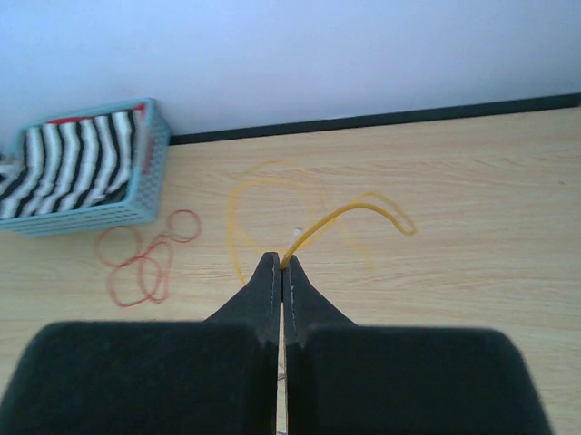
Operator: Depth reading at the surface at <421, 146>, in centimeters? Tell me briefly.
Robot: Around 52.2 centimetres.
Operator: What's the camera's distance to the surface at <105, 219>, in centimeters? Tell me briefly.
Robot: 57.6 centimetres, roughly.
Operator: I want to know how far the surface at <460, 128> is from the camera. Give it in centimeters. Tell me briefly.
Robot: Roughly 51.8 centimetres from the viewpoint.
